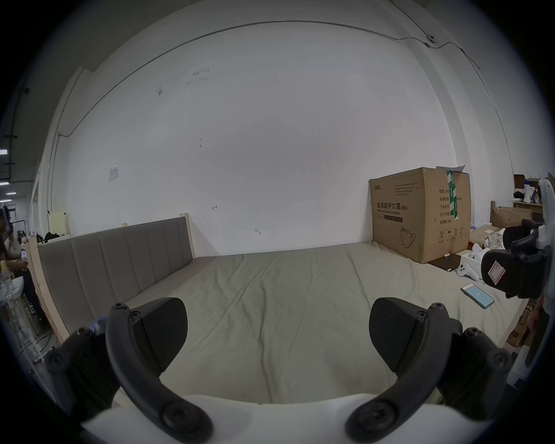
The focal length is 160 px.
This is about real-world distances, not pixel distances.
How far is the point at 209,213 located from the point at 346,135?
128.8 cm

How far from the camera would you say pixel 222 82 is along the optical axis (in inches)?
44.00

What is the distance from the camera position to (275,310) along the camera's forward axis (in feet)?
1.695

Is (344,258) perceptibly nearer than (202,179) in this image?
Yes

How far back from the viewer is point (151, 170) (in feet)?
4.010

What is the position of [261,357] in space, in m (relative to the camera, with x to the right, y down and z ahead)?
(-0.040, 0.327, 0.310)

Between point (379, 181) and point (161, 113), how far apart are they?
2.086 metres

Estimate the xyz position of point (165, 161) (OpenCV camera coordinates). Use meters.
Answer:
(-1.026, -0.563, 1.211)

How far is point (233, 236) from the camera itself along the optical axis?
1270 mm

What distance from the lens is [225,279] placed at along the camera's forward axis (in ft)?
2.623

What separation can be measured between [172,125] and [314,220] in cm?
156.7

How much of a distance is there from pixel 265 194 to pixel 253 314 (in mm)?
896

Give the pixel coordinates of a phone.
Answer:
(477, 296)

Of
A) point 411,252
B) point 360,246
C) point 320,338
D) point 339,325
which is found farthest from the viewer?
point 360,246

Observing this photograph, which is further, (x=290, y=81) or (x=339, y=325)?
(x=290, y=81)

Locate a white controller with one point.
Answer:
(467, 270)

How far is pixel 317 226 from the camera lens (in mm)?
1239

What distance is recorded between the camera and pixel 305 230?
1.245m

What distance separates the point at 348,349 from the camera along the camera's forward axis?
0.298 m
